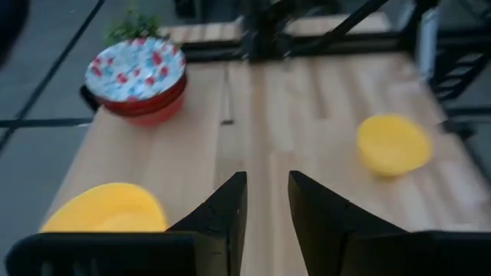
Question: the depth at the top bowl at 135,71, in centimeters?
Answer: Around 35.3 centimeters.

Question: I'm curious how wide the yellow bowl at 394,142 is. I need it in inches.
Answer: I'd put it at 4.8 inches.

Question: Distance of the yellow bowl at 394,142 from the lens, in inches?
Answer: The camera is 18.8 inches from the yellow bowl at 394,142.

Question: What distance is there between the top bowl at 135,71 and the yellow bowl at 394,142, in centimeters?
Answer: 47.4 centimeters or so.

